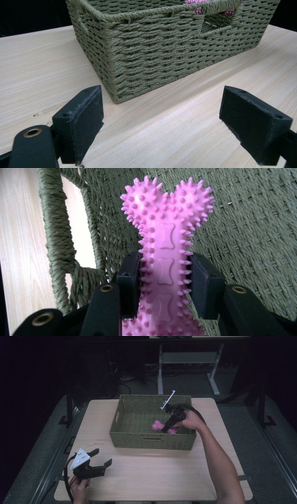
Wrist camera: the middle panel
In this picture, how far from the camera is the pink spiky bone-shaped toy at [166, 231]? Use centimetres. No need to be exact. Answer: That's 7 centimetres.
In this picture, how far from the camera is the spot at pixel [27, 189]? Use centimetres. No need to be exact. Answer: That's 28 centimetres.
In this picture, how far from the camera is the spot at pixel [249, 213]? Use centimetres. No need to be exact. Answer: That's 17 centimetres.
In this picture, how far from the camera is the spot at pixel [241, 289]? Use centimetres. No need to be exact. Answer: That's 6 centimetres.
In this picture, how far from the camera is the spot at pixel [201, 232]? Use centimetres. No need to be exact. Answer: That's 18 centimetres.
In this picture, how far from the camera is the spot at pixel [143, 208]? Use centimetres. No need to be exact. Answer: That's 8 centimetres.
